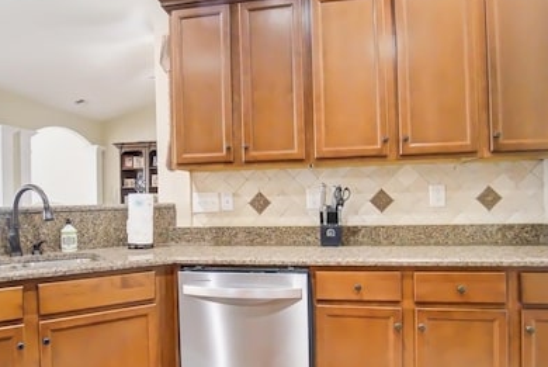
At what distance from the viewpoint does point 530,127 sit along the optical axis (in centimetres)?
221

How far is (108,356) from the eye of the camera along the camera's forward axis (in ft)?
6.18

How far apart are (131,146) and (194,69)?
5697 mm

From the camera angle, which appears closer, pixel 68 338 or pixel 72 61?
pixel 68 338

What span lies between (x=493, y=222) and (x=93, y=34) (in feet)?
13.2

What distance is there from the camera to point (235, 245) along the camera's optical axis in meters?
2.57

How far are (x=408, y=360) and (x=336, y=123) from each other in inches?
46.0

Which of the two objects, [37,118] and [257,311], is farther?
[37,118]

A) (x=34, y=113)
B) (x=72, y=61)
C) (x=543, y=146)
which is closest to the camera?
(x=543, y=146)

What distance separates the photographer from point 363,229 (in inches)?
99.2

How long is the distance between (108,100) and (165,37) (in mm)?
4659

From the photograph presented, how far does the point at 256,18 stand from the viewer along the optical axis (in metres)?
2.37

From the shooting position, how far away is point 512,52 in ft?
7.29

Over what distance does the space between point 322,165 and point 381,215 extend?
479 mm

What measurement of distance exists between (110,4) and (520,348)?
3929 millimetres

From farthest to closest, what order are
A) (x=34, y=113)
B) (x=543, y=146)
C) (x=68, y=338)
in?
(x=34, y=113)
(x=543, y=146)
(x=68, y=338)

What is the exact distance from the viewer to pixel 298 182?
8.56ft

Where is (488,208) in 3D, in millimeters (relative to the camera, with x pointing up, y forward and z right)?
(-142, 2493, 1148)

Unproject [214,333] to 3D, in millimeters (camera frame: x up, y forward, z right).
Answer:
(-707, 2013, -285)

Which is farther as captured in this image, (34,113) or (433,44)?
(34,113)

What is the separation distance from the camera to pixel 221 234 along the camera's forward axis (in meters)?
2.62

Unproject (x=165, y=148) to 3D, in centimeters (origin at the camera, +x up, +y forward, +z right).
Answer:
(22, 268, -68)

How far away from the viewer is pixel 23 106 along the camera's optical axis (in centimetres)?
575
